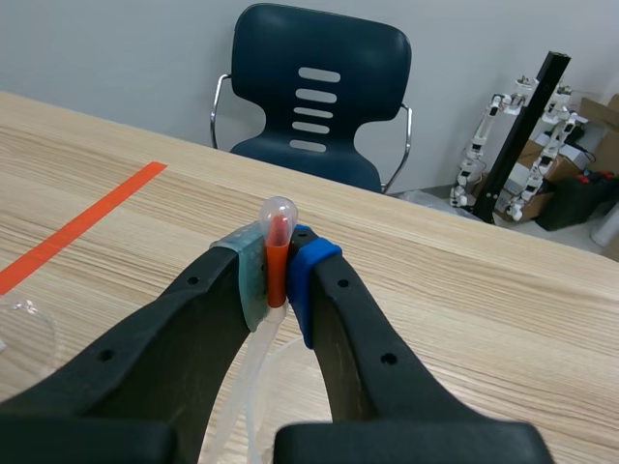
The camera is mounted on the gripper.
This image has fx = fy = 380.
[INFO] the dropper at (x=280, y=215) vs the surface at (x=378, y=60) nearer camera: the dropper at (x=280, y=215)
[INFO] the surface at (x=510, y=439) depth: 1.8 in
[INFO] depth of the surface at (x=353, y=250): 14.2 in
